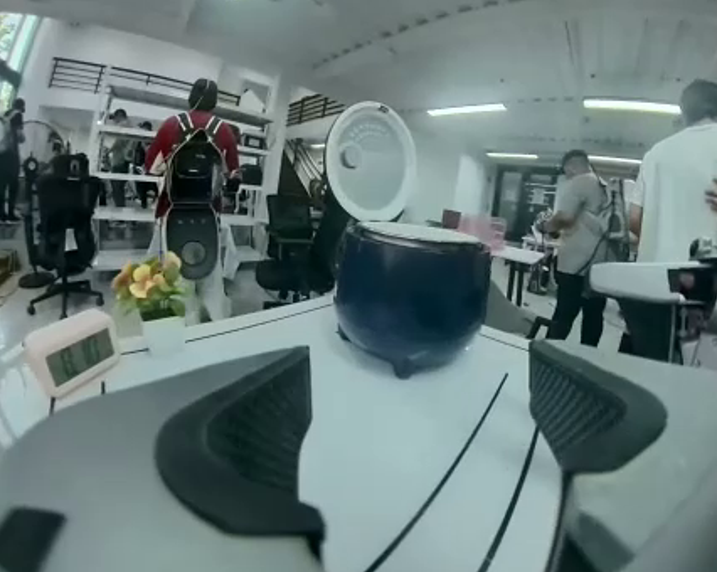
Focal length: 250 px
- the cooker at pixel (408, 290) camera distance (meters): 0.37
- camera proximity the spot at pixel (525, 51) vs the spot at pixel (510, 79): spot at pixel (525, 51)
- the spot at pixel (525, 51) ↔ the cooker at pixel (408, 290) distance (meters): 3.11
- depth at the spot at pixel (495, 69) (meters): 2.05
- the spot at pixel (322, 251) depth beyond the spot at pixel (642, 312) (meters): 1.80
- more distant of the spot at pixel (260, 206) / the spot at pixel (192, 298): spot at pixel (260, 206)
